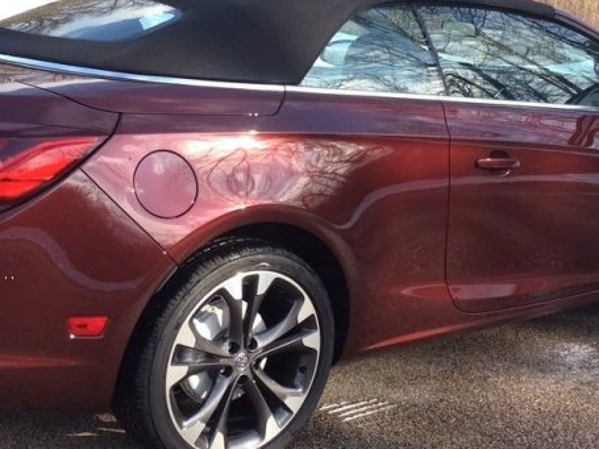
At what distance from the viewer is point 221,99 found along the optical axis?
275 centimetres

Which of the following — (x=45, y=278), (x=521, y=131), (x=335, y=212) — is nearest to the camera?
(x=45, y=278)

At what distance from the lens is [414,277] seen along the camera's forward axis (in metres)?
3.18

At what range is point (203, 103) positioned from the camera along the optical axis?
8.86 feet

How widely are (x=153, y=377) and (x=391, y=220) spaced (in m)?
0.93

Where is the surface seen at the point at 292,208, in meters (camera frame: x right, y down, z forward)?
(-0.02, -0.05, 2.77)

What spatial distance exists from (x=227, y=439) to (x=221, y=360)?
253mm

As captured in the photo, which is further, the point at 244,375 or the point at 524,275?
the point at 524,275

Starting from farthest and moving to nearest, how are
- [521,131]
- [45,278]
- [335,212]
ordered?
1. [521,131]
2. [335,212]
3. [45,278]

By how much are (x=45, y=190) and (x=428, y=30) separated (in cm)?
159

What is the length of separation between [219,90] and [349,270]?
0.70 meters

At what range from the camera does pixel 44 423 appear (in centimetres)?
309

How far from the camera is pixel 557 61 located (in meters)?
3.75

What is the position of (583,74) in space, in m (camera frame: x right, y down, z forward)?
(1.14, -0.60, 3.82)

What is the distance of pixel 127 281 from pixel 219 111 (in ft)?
1.86

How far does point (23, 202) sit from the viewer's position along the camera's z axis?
2.39m

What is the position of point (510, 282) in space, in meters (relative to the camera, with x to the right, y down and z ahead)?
(0.77, 0.21, 3.49)

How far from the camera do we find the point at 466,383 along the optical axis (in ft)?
11.9

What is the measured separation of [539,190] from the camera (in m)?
3.46

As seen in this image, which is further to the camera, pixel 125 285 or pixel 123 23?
pixel 123 23

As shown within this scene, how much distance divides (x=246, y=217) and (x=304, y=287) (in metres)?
0.33

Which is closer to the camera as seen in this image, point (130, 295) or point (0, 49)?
point (130, 295)

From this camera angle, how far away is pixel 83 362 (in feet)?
8.29
